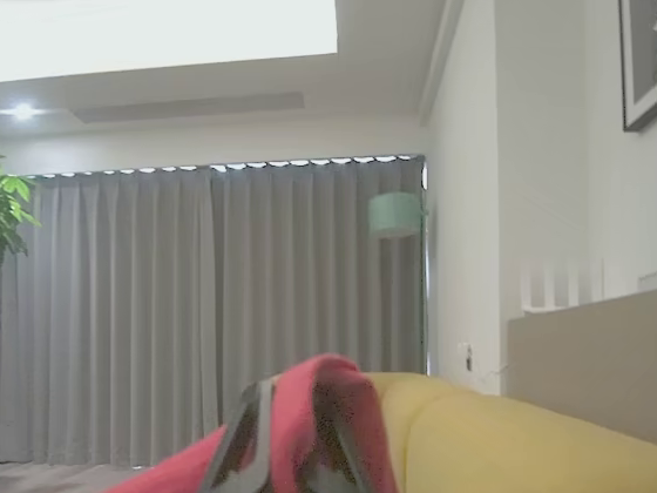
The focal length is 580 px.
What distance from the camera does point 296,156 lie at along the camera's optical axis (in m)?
4.062

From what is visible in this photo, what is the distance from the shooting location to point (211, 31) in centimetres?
324.2

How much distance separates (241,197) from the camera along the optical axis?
4.065 meters

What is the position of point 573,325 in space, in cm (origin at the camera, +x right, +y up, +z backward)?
(52.9, -17.4, -128.6)

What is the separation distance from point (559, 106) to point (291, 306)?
2292 mm

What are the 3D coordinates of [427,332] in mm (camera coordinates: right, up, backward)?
(640, -561, -3770)

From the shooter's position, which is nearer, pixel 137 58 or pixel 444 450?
pixel 444 450

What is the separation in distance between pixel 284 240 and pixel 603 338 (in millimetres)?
2989

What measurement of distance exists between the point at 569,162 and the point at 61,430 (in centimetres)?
357.3

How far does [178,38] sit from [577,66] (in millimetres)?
2113

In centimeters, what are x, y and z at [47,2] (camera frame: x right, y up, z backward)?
(-138.7, 119.3, -297.0)

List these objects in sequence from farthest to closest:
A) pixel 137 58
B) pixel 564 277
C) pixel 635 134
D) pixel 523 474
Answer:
pixel 137 58 > pixel 564 277 > pixel 635 134 > pixel 523 474

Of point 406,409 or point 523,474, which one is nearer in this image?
point 523,474

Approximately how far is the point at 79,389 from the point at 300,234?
6.241 ft

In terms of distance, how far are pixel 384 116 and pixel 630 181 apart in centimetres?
255.4

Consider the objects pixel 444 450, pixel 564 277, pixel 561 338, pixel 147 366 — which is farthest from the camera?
pixel 147 366

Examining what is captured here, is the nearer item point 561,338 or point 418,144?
point 561,338

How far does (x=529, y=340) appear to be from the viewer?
1.607 meters

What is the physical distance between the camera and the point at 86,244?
4.058 m

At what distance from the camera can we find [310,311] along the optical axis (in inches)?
152.74

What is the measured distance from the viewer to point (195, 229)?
13.194 ft

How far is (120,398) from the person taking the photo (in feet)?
12.548

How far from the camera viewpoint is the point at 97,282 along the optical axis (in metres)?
3.997
